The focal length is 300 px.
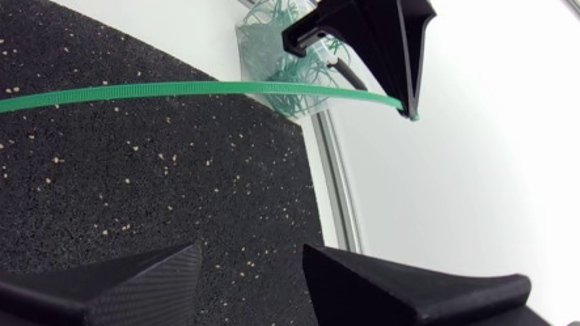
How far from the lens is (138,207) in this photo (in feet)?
0.858

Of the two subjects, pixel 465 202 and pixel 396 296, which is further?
pixel 465 202

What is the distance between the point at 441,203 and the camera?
524 millimetres

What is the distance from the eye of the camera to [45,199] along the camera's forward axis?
0.186m

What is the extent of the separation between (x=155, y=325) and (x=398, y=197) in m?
0.576

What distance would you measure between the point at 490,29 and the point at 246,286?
2.321 feet

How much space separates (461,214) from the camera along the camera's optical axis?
0.493 m

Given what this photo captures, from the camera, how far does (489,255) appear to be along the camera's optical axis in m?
0.437

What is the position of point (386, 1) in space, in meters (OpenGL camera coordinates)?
(0.057, 0.090, -0.144)

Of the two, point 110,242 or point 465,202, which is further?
point 465,202

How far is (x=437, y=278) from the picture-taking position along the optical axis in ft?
0.217

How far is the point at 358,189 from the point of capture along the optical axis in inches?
25.48

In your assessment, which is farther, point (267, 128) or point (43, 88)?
point (267, 128)

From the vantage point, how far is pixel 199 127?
14.74 inches

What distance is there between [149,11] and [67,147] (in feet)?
0.932

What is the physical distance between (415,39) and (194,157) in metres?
0.278

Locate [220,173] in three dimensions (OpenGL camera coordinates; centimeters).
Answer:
(-8.9, -1.3, -37.5)

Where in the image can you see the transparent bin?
(263, 53)
